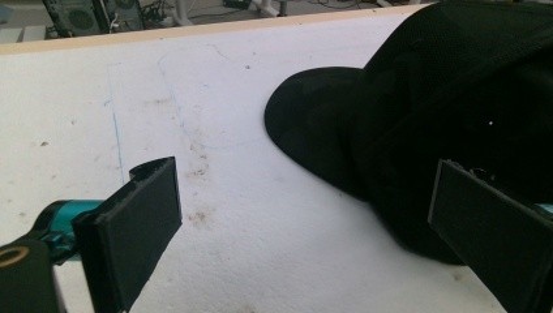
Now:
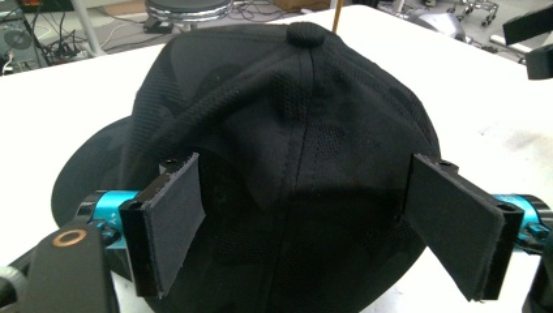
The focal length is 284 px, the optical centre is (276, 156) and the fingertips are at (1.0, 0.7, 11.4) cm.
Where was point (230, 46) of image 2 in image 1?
[508, 17]
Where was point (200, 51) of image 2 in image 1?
[477, 19]
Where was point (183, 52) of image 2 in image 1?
[459, 15]
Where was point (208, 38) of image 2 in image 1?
[479, 9]
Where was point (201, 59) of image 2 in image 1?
[482, 24]
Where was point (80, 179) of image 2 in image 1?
[286, 111]
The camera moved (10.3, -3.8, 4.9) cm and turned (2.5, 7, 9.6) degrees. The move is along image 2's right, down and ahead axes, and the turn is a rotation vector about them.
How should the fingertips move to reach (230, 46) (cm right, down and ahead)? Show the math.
Match in image 1: (508, 17)
Lens distortion: small
With the camera's turn undone = (508, 17) rotated by (-2.5, -7, -9.6) degrees = (429, 12)
Disparity in x = 429 - 230 = 199 px
Pixels from centre = 429 - 276 = 153 px
Depth = (focal length * move right - pixels from centre * move ahead) / disparity = (284 * 10.3 - 153 * 4.9) / 199 = (2925.2 - 749.7) / 199 = 2175.5 / 199 = 10.9 cm
Right of the camera = (x - centre x) * depth / focal length = (230 - 276) * 10.9 / 284 = -1.8 cm
Down from the camera = (y - centre y) * depth / focal length = (46 - 156) * 10.9 / 284 = -4.2 cm
From the fingertips = (right, down, depth) - fingertips = (-1.8, -4.2, 10.9) - (1.0, 0.7, 11.4) = (-2.8, -4.9, -0.5) cm
Between the fingers? no
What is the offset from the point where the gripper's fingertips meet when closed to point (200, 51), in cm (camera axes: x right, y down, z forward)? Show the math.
Match in image 1: (477, 19)
Lens distortion: small
With the camera's turn undone = (477, 19) rotated by (-2.5, -7, -9.6) degrees = (404, 17)
Disparity in x = 404 - 200 = 204 px
Pixels from centre = 404 - 276 = 128 px
Depth = (focal length * move right - pixels from centre * move ahead) / disparity = (284 * 10.3 - 128 * 4.9) / 204 = (2925.2 - 627.2) / 204 = 2298 / 204 = 11.3 cm
Right of the camera = (x - centre x) * depth / focal length = (200 - 276) * 11.3 / 284 = -3.0 cm
Down from the camera = (y - centre y) * depth / focal length = (51 - 156) * 11.3 / 284 = -4.2 cm
From the fingertips = (right, down, depth) - fingertips = (-3.0, -4.2, 11.3) - (1.0, 0.7, 11.4) = (-4.0, -4.9, -0.1) cm
Between the fingers? no
